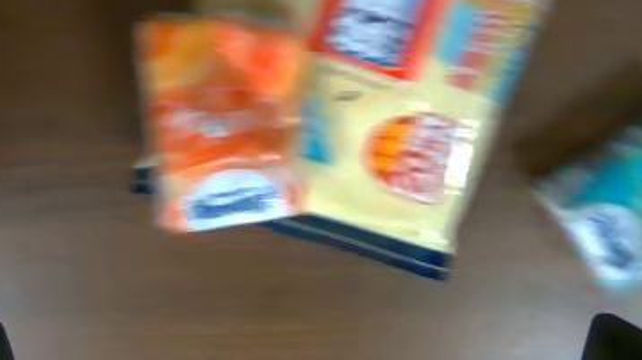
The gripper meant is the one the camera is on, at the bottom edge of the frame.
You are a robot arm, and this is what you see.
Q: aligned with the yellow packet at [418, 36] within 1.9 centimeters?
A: no
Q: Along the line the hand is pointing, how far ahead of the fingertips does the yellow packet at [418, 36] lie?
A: 13.7 centimeters
